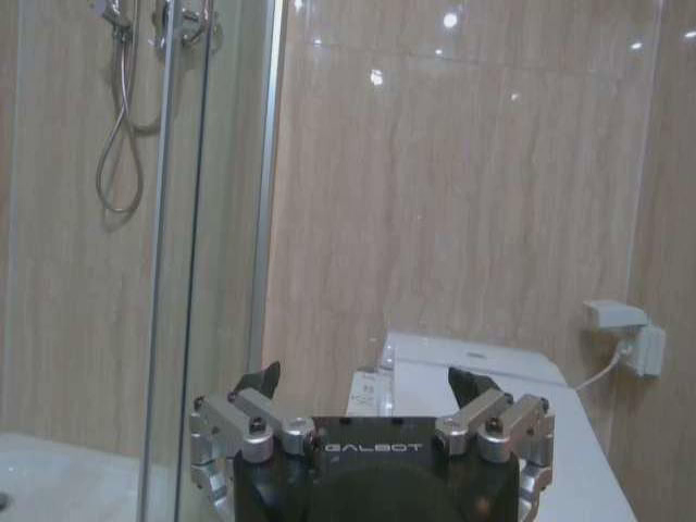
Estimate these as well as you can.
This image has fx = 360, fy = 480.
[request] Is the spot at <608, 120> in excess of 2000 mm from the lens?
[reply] Nope
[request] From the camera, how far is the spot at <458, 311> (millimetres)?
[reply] Approx. 921 mm
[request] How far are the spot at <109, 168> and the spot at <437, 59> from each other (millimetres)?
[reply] Approx. 895 mm
